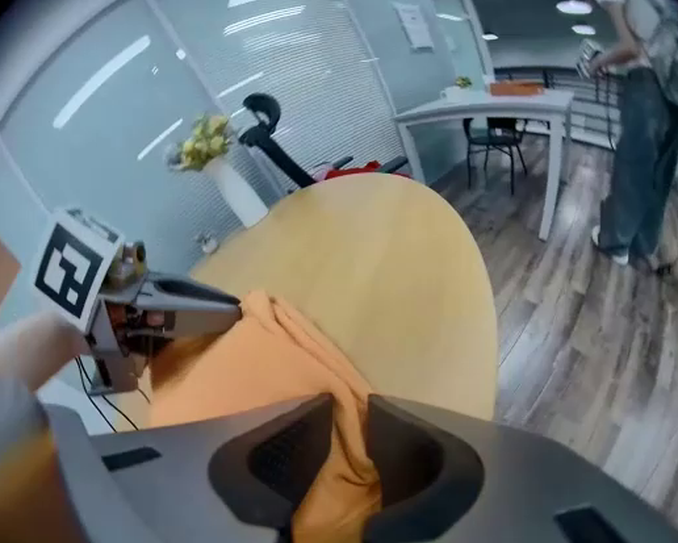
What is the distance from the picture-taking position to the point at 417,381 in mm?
104

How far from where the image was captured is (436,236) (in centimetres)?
19.1

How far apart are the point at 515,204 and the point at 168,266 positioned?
2.37 m

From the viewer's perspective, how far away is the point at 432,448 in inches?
1.93

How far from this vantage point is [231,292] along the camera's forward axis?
0.33 metres

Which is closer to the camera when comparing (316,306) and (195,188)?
(316,306)

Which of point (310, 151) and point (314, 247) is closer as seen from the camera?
point (314, 247)

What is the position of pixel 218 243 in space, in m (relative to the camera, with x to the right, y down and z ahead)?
(-0.469, -0.117, 0.720)

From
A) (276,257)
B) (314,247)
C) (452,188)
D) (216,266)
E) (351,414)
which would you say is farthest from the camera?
(452,188)

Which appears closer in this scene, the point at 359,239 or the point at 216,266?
the point at 359,239

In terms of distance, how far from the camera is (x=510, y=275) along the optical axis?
84.5cm

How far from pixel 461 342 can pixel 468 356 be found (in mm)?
11

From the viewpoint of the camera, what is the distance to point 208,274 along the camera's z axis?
1.741 feet

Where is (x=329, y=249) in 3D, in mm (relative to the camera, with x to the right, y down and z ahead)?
(-13, -30, 269)

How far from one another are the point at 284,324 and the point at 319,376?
5.1 cm

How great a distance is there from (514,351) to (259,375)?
0.96 metres

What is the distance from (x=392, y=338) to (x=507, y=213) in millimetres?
1601

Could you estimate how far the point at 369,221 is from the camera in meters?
0.27

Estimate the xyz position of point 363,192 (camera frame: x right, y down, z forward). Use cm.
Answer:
(4.5, -15.2, 37.1)

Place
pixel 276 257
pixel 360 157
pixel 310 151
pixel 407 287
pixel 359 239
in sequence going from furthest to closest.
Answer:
pixel 360 157 → pixel 310 151 → pixel 276 257 → pixel 359 239 → pixel 407 287

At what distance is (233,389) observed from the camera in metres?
0.12

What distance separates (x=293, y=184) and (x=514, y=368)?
1.51m

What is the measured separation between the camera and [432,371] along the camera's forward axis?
0.10 metres
